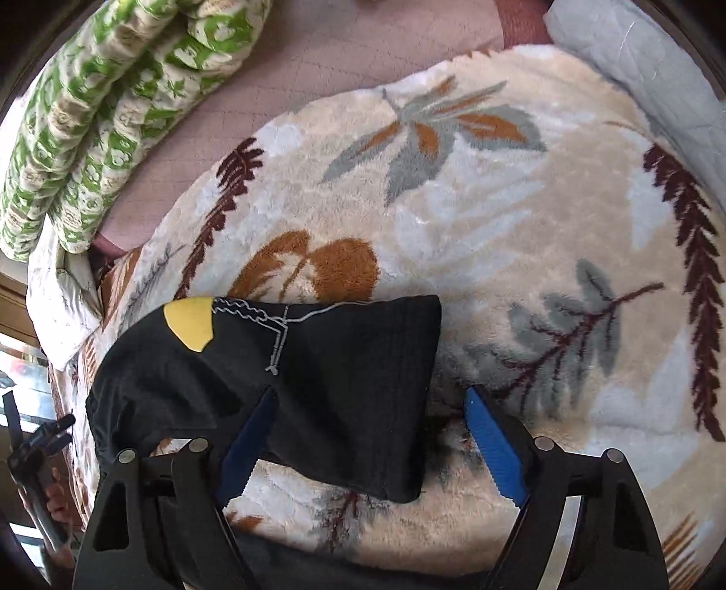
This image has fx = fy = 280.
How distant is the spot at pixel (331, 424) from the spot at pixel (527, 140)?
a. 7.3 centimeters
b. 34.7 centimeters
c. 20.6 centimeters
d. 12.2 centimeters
c
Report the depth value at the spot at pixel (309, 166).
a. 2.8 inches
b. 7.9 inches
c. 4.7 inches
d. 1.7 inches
b
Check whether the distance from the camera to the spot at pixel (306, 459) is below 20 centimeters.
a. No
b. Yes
b
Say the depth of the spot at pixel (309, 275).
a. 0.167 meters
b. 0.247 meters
a
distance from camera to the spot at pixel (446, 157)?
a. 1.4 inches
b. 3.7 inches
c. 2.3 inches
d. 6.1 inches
d
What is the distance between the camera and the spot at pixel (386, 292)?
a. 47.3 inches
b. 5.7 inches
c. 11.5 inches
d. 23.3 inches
b
